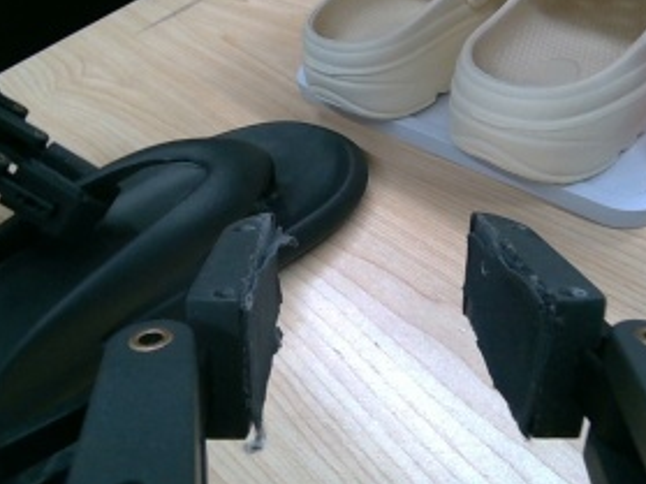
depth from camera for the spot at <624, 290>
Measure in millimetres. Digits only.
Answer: 213
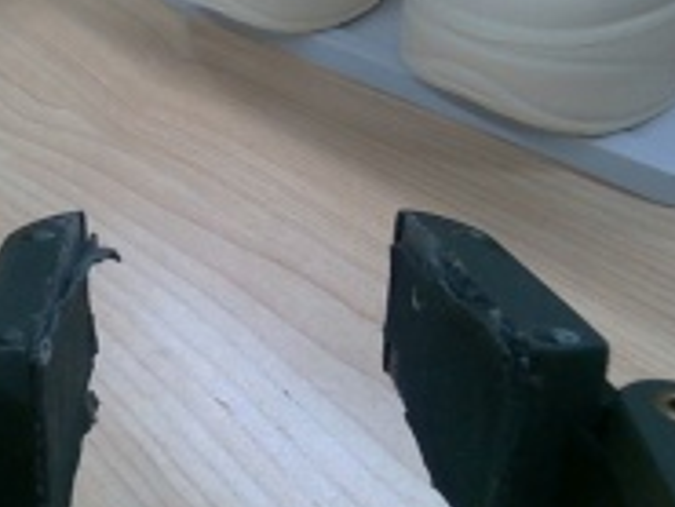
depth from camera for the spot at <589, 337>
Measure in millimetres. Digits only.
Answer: 79
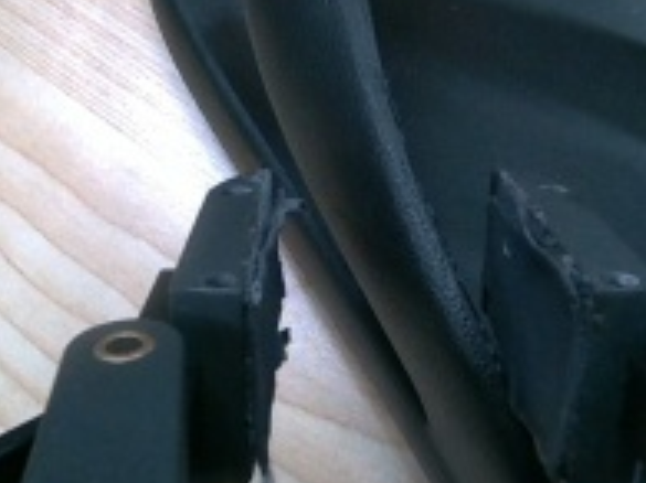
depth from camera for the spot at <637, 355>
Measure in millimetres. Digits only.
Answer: 73
